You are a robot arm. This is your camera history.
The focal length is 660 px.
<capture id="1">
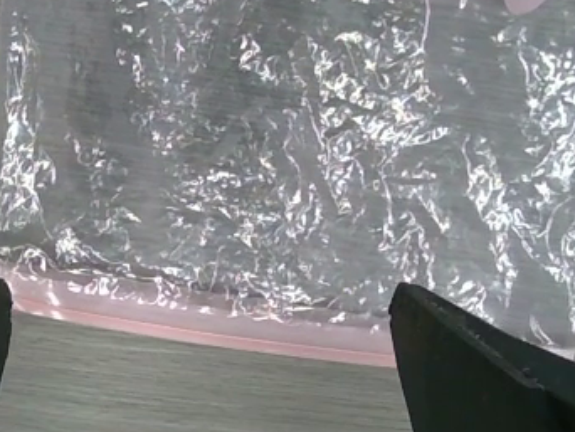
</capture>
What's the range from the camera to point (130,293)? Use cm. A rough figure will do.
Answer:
27 cm
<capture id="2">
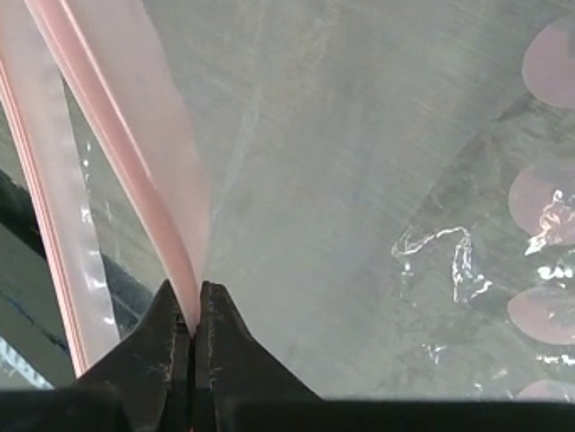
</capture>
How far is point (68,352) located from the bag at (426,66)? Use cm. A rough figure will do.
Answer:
32 cm
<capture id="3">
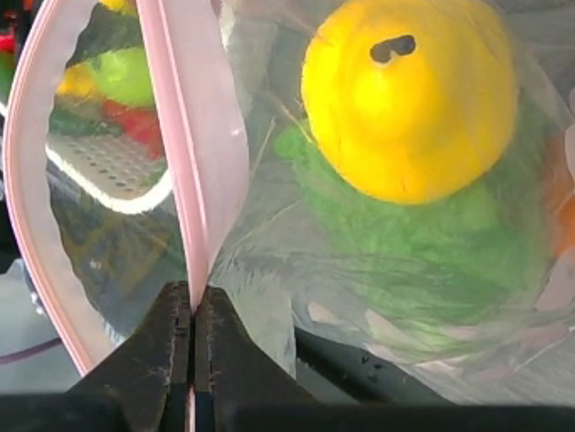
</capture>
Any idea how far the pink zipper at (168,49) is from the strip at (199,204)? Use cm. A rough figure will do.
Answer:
3 cm
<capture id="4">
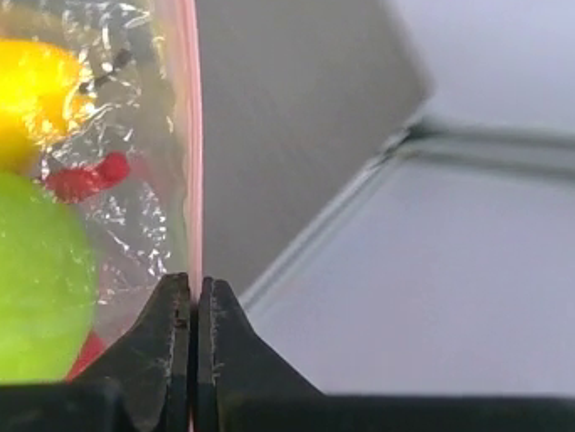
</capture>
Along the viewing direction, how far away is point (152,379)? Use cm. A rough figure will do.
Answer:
9 cm
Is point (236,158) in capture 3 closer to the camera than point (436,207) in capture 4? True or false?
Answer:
true
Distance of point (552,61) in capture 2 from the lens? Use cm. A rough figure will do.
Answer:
23 cm
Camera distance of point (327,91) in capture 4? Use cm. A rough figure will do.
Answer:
54 cm
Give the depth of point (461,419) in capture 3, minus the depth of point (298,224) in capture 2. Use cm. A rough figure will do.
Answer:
-27 cm
